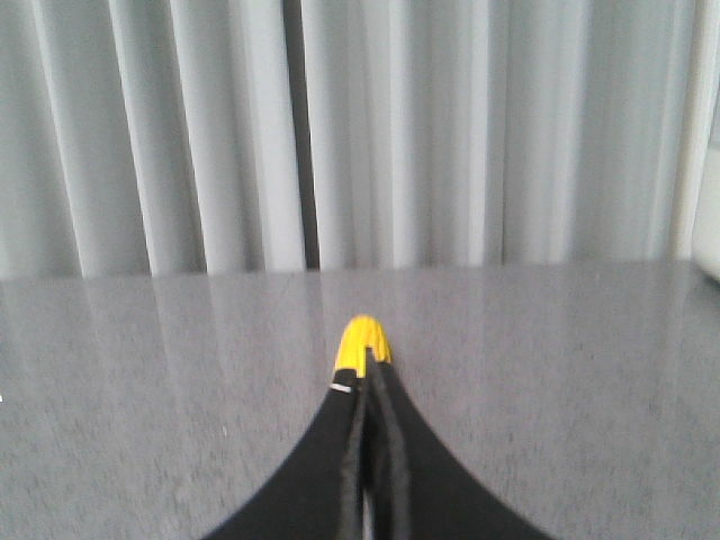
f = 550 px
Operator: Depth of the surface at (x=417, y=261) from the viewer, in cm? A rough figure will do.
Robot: about 82 cm
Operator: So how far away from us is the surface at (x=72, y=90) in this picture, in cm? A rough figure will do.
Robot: about 78 cm
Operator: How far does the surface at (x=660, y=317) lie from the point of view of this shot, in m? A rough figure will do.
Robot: about 0.60 m
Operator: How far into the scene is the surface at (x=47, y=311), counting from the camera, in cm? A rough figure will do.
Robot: about 72 cm
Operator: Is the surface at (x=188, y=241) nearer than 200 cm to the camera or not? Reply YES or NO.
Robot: YES
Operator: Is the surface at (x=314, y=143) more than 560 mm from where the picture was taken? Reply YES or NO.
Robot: YES
